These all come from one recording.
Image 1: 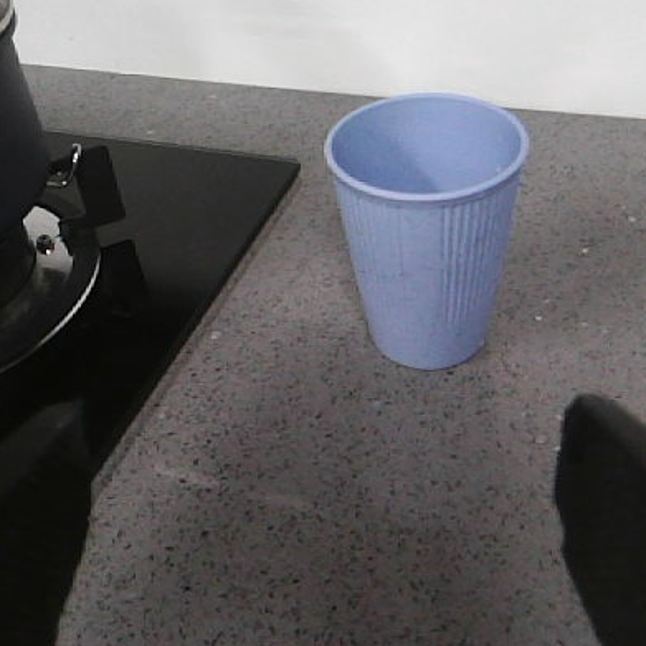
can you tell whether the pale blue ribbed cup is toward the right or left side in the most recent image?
right
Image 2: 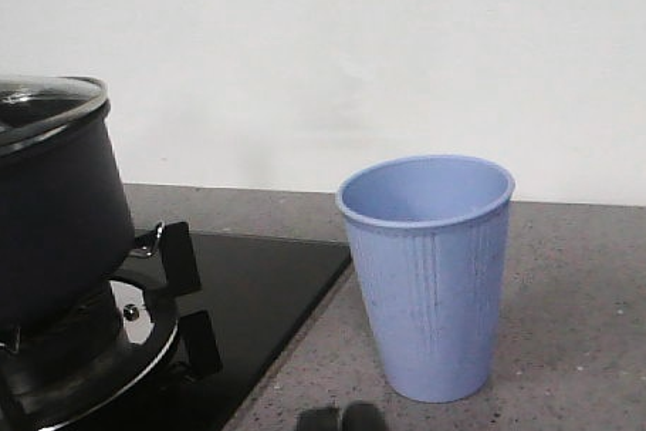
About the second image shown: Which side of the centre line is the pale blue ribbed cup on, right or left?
right
